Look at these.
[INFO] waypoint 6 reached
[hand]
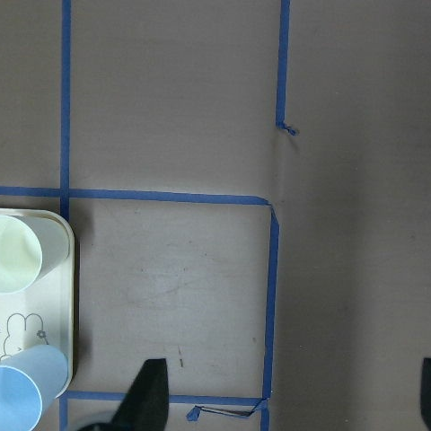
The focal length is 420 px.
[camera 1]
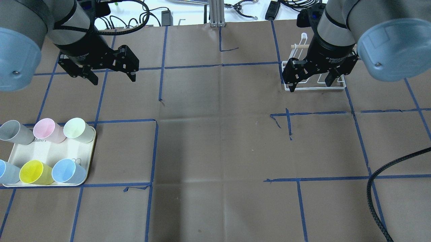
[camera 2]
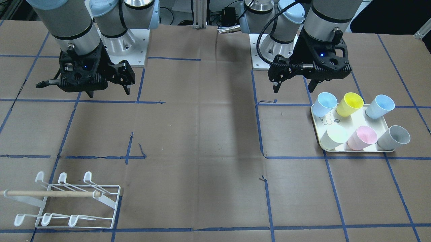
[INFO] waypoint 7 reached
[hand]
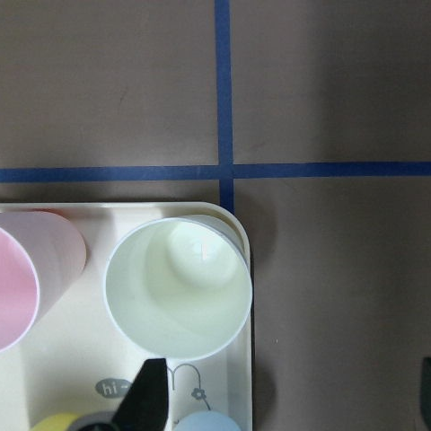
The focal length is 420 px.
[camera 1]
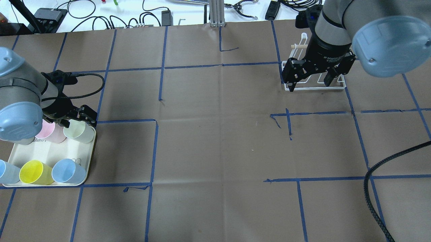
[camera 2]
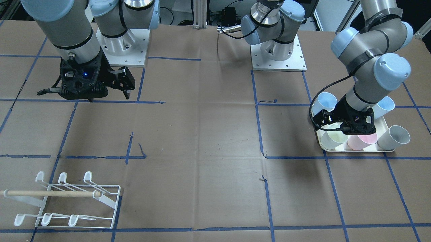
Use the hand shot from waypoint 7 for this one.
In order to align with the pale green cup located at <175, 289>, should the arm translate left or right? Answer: left
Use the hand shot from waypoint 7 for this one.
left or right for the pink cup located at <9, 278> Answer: left
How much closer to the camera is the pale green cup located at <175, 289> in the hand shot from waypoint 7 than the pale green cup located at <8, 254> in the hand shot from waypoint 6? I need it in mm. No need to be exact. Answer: 161
